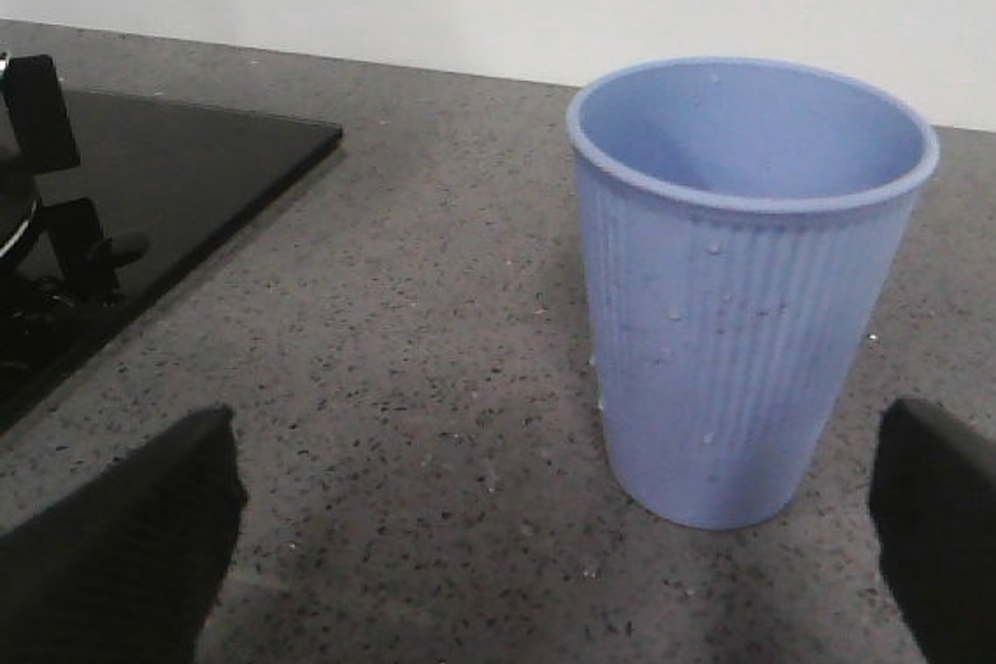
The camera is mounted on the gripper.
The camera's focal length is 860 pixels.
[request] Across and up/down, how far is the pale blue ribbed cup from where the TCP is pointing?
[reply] right by 4 centimetres, then up by 1 centimetre
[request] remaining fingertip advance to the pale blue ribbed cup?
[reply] 6 centimetres
